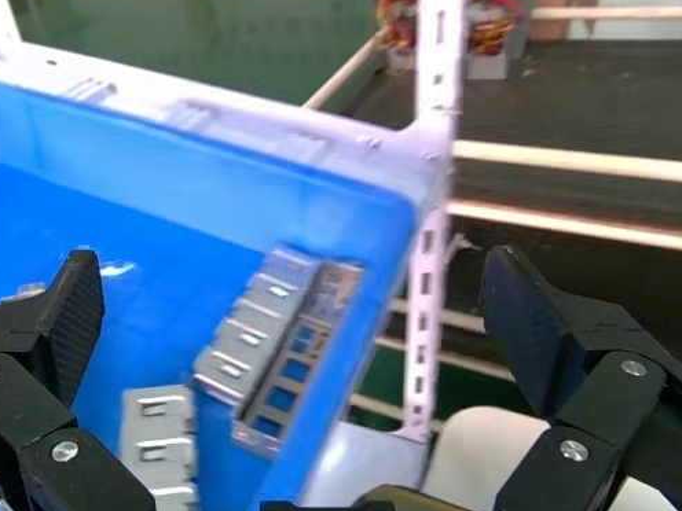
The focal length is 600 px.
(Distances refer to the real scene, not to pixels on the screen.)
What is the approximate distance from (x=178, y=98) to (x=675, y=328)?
1029 millimetres

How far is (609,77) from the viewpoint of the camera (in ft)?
4.099

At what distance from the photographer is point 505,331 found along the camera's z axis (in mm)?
154

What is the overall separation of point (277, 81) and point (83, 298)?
324.2 cm

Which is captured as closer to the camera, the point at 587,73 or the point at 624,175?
the point at 624,175

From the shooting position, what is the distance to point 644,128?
1.052 metres

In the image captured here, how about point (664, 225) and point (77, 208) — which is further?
point (664, 225)

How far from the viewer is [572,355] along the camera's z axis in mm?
125

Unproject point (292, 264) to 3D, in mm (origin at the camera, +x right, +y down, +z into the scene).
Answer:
(-32, 6, 385)

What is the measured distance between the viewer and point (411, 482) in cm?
66.4

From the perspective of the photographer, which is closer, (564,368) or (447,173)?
(564,368)

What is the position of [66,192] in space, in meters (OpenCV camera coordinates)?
(-0.212, -0.048, 0.438)

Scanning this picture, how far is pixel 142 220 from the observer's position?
1.392 feet

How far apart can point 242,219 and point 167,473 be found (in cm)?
18.6

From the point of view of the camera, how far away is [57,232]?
404 mm

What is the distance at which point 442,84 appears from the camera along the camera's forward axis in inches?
18.52

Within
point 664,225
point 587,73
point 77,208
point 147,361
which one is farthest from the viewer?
point 587,73

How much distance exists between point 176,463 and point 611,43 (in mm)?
1445

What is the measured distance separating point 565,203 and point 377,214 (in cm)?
67.1

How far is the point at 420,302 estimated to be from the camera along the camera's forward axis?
1.992ft

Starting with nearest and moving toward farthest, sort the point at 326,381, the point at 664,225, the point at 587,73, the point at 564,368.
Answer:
1. the point at 564,368
2. the point at 326,381
3. the point at 664,225
4. the point at 587,73

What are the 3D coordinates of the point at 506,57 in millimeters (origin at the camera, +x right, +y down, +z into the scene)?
(340, -416, 1294)

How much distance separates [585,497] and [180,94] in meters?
0.556
